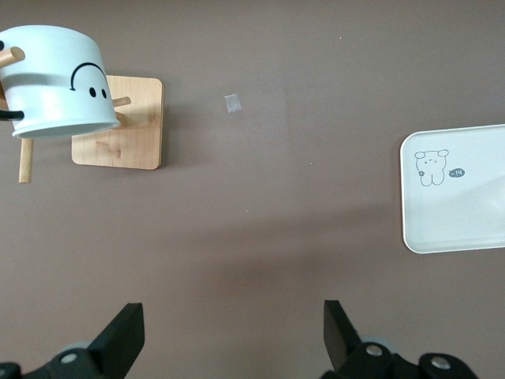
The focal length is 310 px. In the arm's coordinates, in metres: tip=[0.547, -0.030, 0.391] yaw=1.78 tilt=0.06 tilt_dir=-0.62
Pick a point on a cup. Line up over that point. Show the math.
Cup: pixel (57, 91)
Going straight down, the gripper lands at: (259, 199)
Offset right in the picture: about -0.167 m
Offset up in the picture: about 0.141 m
Picture right, in the arm's axes = (cos(yaw), sin(yaw)) = (cos(1.78), sin(1.78)) = (-0.208, 0.978)
Picture up, in the arm's axes = (-sin(yaw), cos(yaw)) = (-0.978, -0.208)
Move = offset right * picture right + offset up * picture up = -0.167 * (-0.208, 0.978) + 0.141 * (-0.978, -0.208) = (-0.103, -0.193) m
Goal = tip + move = (0.547, -0.030) + (-0.103, -0.193) = (0.444, -0.223) m
Length of the move = sqrt((-0.103)^2 + (-0.193)^2) = 0.219 m
Lined up before moving (within 0.02 m)? 0.219 >= 0.02, so no
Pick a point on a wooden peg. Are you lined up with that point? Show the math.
Wooden peg: pixel (24, 179)
Going straight down, the gripper lands at: (259, 199)
Offset right in the picture: about -0.236 m
Offset up in the picture: about 0.060 m
Picture right, in the arm's axes = (cos(yaw), sin(yaw)) = (cos(1.78), sin(1.78)) = (-0.208, 0.978)
Picture up, in the arm's axes = (-sin(yaw), cos(yaw)) = (-0.978, -0.208)
Move = offset right * picture right + offset up * picture up = -0.236 * (-0.208, 0.978) + 0.060 * (-0.978, -0.208) = (-0.010, -0.243) m
Goal = tip + move = (0.547, -0.030) + (-0.010, -0.243) = (0.537, -0.273) m
Length of the move = sqrt((-0.010)^2 + (-0.243)^2) = 0.243 m
Lined up (within 0.02 m)? 0.243 >= 0.02, so no
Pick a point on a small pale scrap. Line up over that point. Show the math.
Small pale scrap: pixel (232, 100)
Going straight down, the gripper lands at: (259, 199)
Offset right in the picture: about -0.045 m
Offset up in the picture: about 0.177 m
Picture right, in the arm's axes = (cos(yaw), sin(yaw)) = (cos(1.78), sin(1.78)) = (-0.208, 0.978)
Picture up, in the arm's axes = (-sin(yaw), cos(yaw)) = (-0.978, -0.208)
Move = offset right * picture right + offset up * picture up = -0.045 * (-0.208, 0.978) + 0.177 * (-0.978, -0.208) = (-0.164, -0.081) m
Goal = tip + move = (0.547, -0.030) + (-0.164, -0.081) = (0.383, -0.111) m
Length of the move = sqrt((-0.164)^2 + (-0.081)^2) = 0.183 m
Lined up before moving (within 0.02 m)? 0.183 >= 0.02, so no
